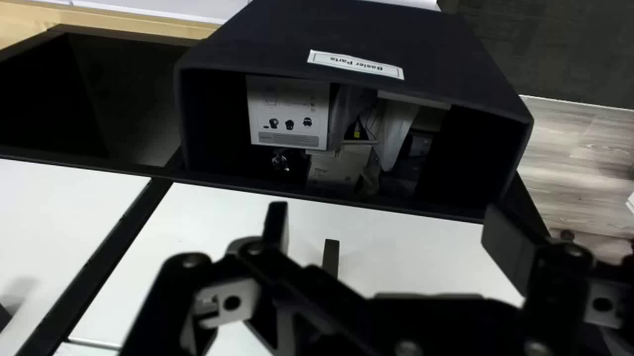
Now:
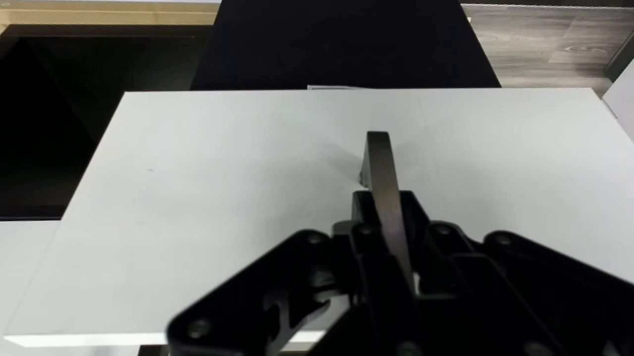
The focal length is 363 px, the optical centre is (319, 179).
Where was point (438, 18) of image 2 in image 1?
[451, 35]
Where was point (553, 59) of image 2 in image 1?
[574, 154]
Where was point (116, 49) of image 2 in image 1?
[147, 54]
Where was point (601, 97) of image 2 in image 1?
[626, 199]
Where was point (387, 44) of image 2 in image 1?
[398, 41]
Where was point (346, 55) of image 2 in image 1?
[355, 42]
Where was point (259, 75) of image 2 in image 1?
[266, 42]
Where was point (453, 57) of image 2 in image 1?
[463, 58]
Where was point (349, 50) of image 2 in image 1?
[359, 40]
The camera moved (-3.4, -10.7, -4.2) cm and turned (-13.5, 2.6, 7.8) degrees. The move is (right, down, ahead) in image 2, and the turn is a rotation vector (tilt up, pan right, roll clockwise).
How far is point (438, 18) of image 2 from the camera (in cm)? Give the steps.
Same point in image 1: (451, 35)
Lens distortion: small
With the camera's turn undone = (451, 35) rotated by (13.5, -2.6, -7.8) degrees = (420, -92)
Disparity in y = -92 - 18 = -110 px
Pixels from centre = -92 - 179 = -271 px
Depth = (focal length × move down - pixels from centre × move ahead) / disparity = (363 × (-10.7) - (-271) × (-4.2)) / (-110) = (-3884.1 - 1138.2) / (-110) = -5022.3 / (-110) = 45.7 cm
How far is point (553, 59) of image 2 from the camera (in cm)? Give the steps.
Same point in image 1: (574, 154)
Lens distortion: small
With the camera's turn undone = (574, 154) rotated by (13.5, -2.6, -7.8) degrees = (552, 32)
Disparity in y = 32 - 59 = -27 px
Pixels from centre = 32 - 179 = -147 px
Depth = (focal length × move down - pixels from centre × move ahead) / disparity = (363 × (-10.7) - (-147) × (-4.2)) / (-27) = (-3884.1 - 617.4) / (-27) = -4501.5 / (-27) = 166.7 cm
